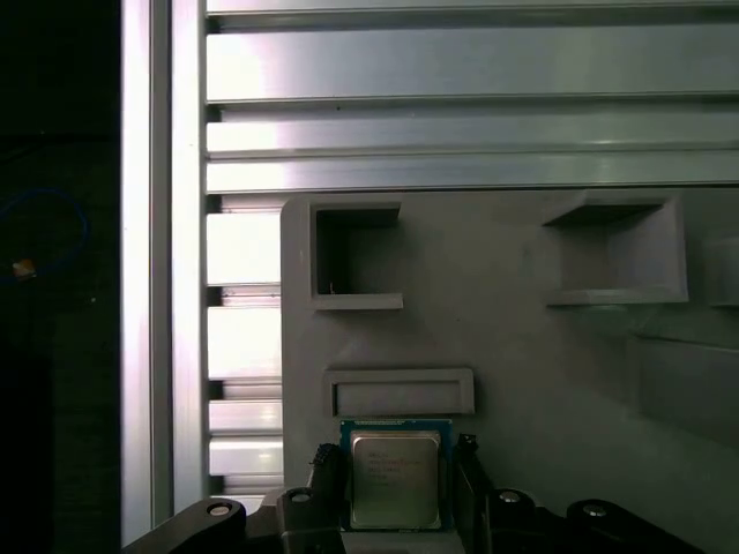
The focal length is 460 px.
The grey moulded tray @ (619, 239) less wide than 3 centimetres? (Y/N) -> N
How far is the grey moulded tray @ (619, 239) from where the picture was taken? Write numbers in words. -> eighteen centimetres
